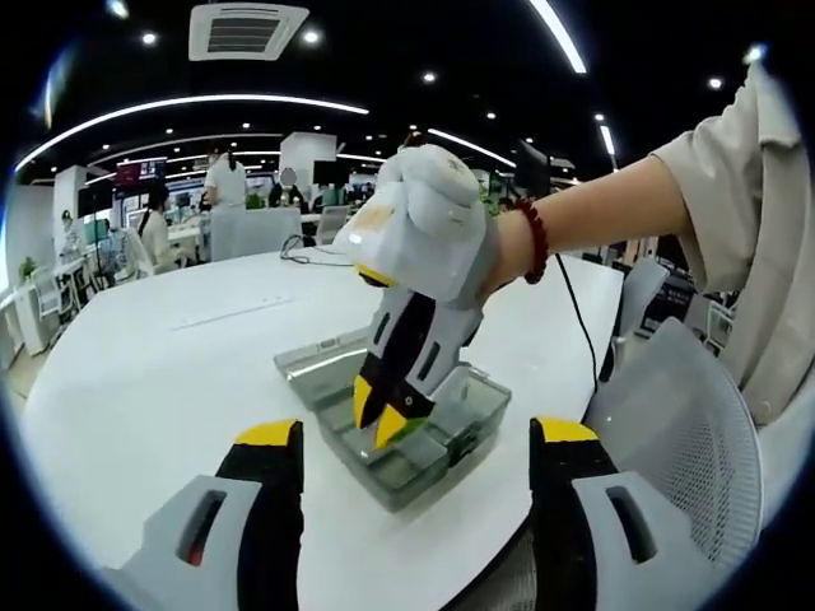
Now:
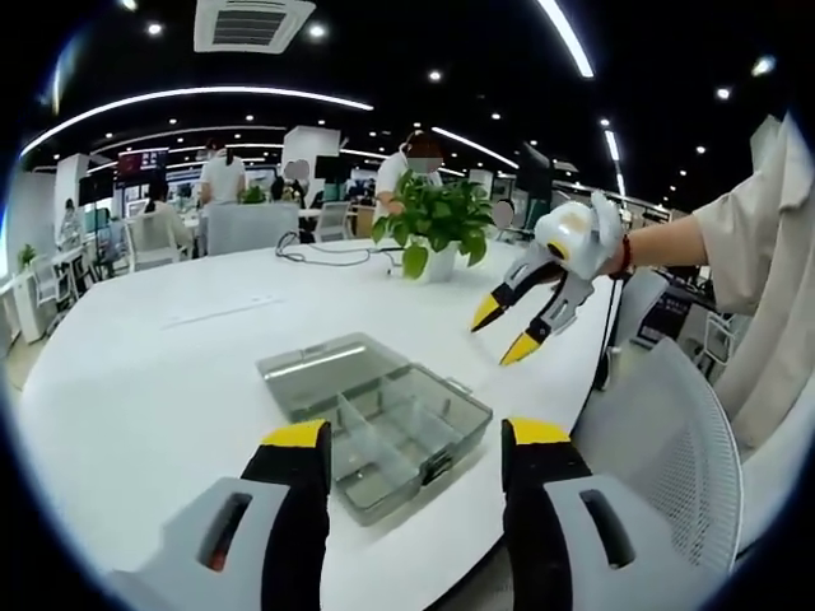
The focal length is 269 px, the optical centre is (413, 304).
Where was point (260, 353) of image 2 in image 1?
[276, 349]
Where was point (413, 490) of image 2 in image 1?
[439, 473]
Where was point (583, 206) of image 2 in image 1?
moved
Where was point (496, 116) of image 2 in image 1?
[491, 115]
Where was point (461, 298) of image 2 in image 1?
hidden
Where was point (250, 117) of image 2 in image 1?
[246, 125]
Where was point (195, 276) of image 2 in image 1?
[201, 281]
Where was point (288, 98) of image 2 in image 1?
[284, 105]
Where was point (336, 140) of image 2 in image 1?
[333, 145]
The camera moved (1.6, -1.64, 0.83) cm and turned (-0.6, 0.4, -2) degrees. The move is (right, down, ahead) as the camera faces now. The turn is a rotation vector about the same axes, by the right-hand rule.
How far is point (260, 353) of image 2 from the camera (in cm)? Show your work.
Same point in image 1: (276, 349)
Lens distortion: too large to triangulate
Depth by eye ≈ 35.9 cm
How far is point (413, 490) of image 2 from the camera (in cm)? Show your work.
Same point in image 1: (439, 473)
Lens distortion: too large to triangulate
Depth by eye ≈ 18.1 cm
